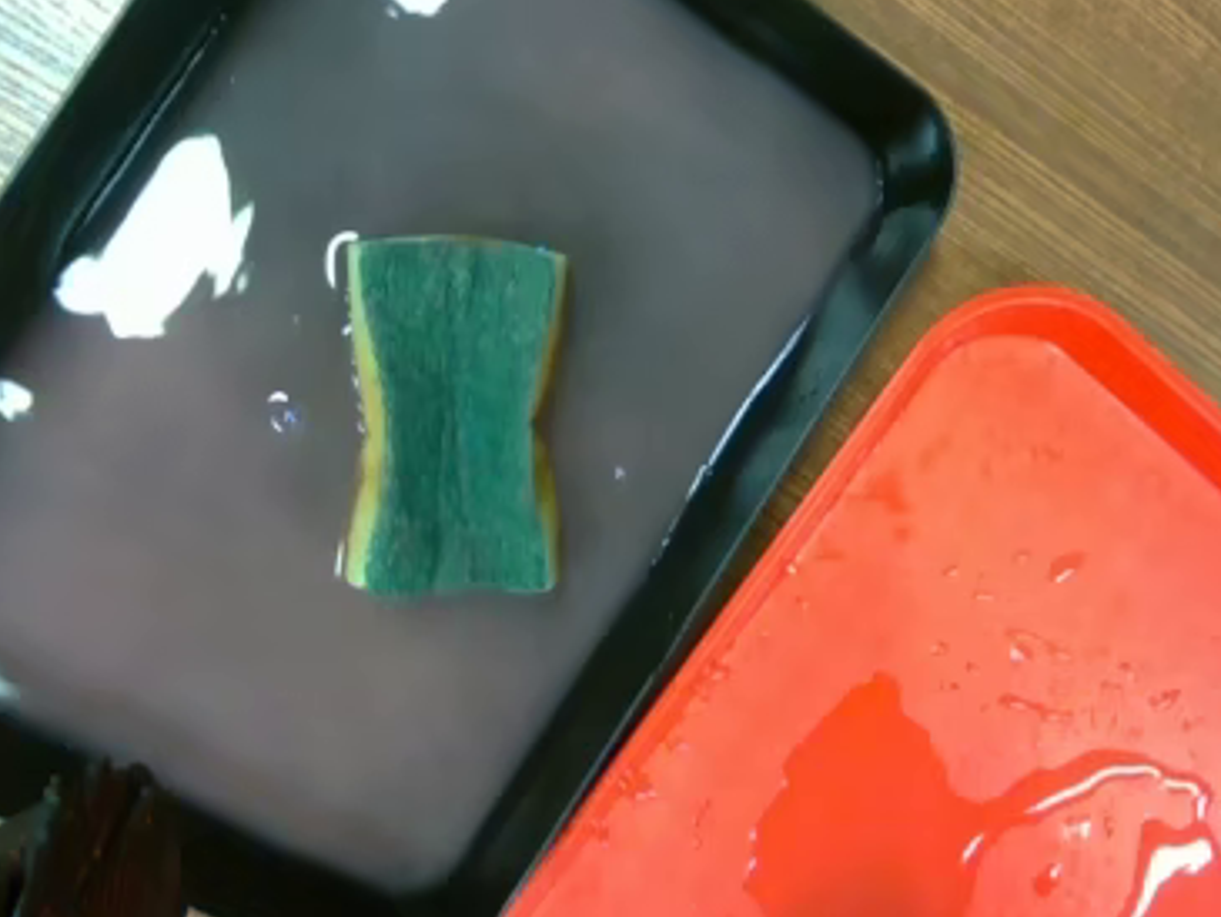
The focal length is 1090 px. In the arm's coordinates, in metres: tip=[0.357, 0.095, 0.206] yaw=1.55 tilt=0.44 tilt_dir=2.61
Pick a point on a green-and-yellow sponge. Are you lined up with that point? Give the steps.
Green-and-yellow sponge: at (459, 299)
Going straight down, the gripper lands at: (546, 511)
Gap right in the picture ≈ -0.022 m
Gap up in the picture ≈ 0.054 m
Picture right, in the arm's axes = (cos(yaw), sin(yaw)) = (cos(1.55), sin(1.55)) = (0.021, 1.000)
Picture up, in the arm's axes = (-sin(yaw), cos(yaw)) = (-1.000, 0.021)
Move = gap right × picture right + gap up × picture up = -0.022 × (0.021, 1.000) + 0.054 × (-1.000, 0.021) = (-0.054, -0.021) m
Target = tip + move = (0.357, 0.095) + (-0.054, -0.021) = (0.303, 0.074) m
Length of the move = √((-0.054)² + (-0.021)²) = 0.058 m
Lined up (within 0.02 m)? 0.058 ≥ 0.02, so no
